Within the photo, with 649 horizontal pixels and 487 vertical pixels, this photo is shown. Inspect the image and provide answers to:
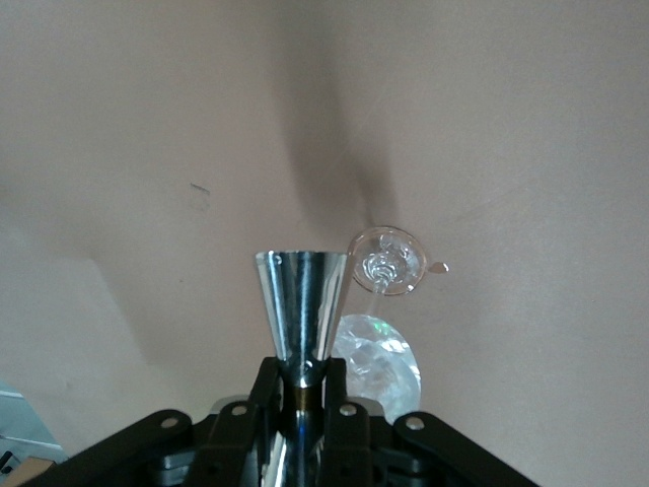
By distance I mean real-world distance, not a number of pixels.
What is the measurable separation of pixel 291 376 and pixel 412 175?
0.208 metres

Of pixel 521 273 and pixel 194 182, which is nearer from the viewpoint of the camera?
pixel 521 273

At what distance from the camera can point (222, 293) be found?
0.422 meters

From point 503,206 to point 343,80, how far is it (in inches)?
5.98

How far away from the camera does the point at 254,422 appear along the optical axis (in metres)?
0.113

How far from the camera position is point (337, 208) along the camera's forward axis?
33.5cm

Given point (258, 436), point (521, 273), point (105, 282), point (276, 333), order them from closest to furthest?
point (258, 436) < point (276, 333) < point (521, 273) < point (105, 282)

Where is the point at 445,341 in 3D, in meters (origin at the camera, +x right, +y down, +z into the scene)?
(0.112, 0.089, 0.373)

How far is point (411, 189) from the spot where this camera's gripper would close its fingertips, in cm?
19.7

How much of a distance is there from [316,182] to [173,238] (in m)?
0.172

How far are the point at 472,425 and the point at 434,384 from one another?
0.069 metres

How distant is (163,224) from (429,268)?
10.35 inches

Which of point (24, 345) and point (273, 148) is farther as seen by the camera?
point (24, 345)

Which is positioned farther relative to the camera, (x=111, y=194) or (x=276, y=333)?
(x=111, y=194)

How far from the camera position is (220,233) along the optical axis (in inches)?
15.06

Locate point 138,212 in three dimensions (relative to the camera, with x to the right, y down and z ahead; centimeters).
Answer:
(-19.2, -3.6, 39.7)

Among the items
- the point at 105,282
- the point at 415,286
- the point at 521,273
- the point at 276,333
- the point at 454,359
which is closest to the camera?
the point at 276,333

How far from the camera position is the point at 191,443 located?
110 mm

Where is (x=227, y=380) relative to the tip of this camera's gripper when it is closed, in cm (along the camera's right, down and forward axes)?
(-11.6, 10.6, 33.2)

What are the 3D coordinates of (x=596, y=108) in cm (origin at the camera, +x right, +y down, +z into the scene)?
(17.3, -9.0, 25.0)

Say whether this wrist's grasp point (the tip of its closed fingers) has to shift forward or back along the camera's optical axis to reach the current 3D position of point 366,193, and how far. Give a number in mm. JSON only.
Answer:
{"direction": "forward", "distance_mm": 157}

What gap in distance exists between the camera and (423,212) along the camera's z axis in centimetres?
31.6

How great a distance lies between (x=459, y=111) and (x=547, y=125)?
0.190 feet

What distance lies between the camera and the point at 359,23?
263 mm

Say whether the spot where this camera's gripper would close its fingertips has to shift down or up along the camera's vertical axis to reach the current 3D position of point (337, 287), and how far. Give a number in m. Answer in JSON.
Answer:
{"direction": "up", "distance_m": 0.048}

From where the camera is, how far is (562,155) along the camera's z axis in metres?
0.269

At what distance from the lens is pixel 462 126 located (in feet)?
0.908
